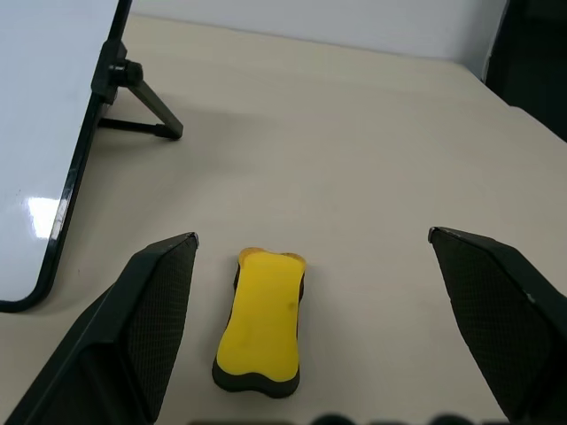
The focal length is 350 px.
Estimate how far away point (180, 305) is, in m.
0.086
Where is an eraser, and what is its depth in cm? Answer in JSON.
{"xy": [261, 321], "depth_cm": 15.3}
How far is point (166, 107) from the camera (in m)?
0.235
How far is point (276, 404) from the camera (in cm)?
14.8
